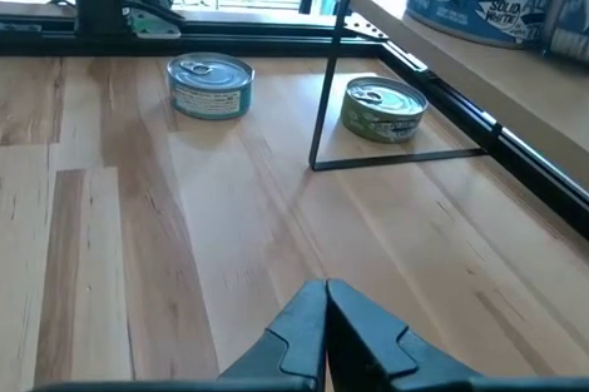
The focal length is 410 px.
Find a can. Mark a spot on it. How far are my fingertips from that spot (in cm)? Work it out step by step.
Where the fingertips would meet: at (330, 296), depth ≈ 10.9 cm
Can: at (212, 77), depth ≈ 40.0 cm
Forward = object depth - fingertip depth = 40.0 - 10.9 = 29.1 cm
Right of the fingertips ≈ -8.9 cm
Down from the fingertips ≈ -16.6 cm
Total distance = √(forward² + right² + down²) = √(29.1² + (-8.9)² + (-16.6)²) = 34.7 cm
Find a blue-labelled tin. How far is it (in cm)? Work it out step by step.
Position in the image: (499, 23)
Edges: (425, 23), (543, 23)
Size in pixels = 543 - 425 = 118 px
Real size ≈ 5.7 cm
Depth = focal length × real size / size in pixels = 410 × 5.7 / 118 = 19.8 cm
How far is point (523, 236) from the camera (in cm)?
33.7
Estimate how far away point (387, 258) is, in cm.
29.4
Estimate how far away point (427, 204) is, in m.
0.35
